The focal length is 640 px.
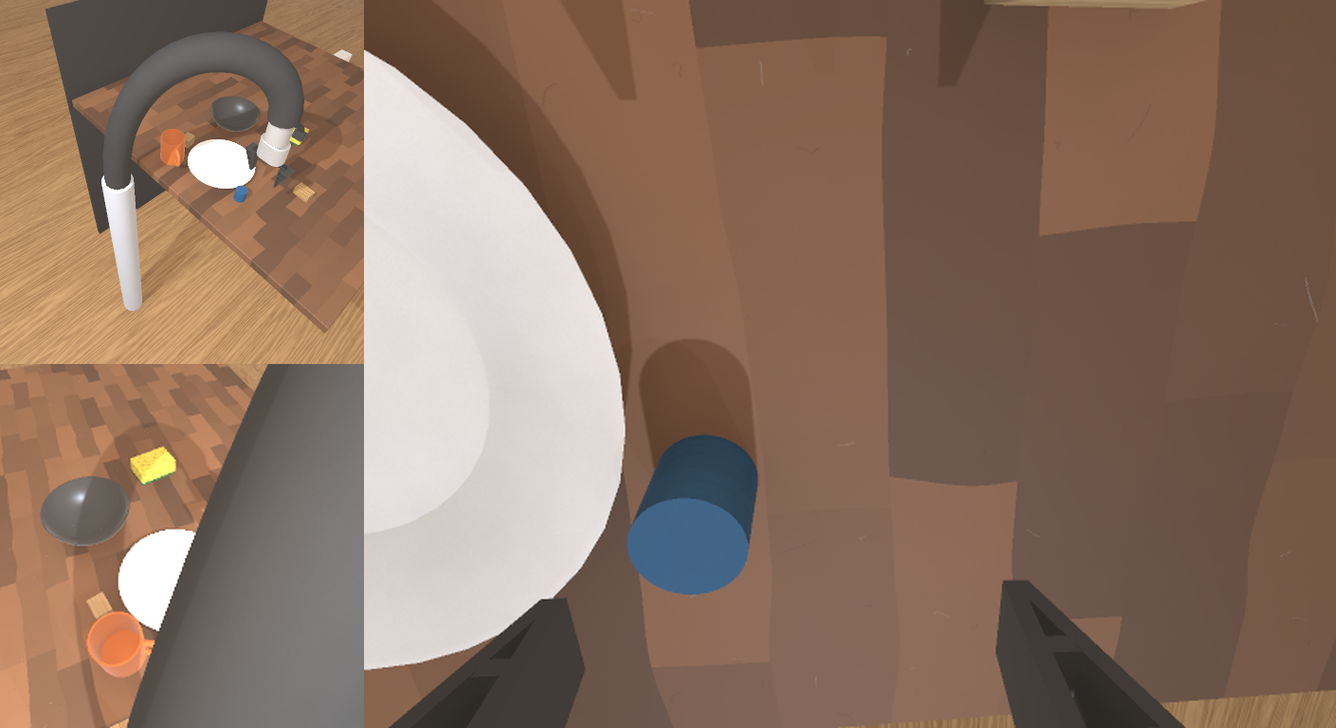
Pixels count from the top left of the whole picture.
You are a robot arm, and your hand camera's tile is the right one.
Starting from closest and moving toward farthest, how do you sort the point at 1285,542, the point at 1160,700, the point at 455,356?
the point at 455,356 → the point at 1285,542 → the point at 1160,700

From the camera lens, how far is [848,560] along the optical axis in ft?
0.76

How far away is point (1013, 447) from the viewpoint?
0.22 meters

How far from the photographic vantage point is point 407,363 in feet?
0.62

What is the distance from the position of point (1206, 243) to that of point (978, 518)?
11.6 cm

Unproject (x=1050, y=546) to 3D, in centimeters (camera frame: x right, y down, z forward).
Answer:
(7.3, 6.7, 23.4)

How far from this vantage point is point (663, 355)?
7.77 inches

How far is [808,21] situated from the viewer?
0.16m

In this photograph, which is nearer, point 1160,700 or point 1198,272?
point 1198,272

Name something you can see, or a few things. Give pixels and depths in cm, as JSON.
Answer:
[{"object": "cylinder", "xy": [695, 515], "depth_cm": 17.9}]

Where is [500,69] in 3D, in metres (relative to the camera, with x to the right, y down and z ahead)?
(-0.090, -0.076, 0.164)

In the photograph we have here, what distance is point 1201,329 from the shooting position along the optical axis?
0.20m

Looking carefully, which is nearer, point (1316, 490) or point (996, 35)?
point (996, 35)

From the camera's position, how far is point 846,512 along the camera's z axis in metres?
0.22

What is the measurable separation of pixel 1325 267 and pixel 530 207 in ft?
0.75

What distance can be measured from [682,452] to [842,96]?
0.12 metres

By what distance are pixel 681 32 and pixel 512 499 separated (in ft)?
0.49

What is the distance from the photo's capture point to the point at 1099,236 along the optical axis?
18.9cm
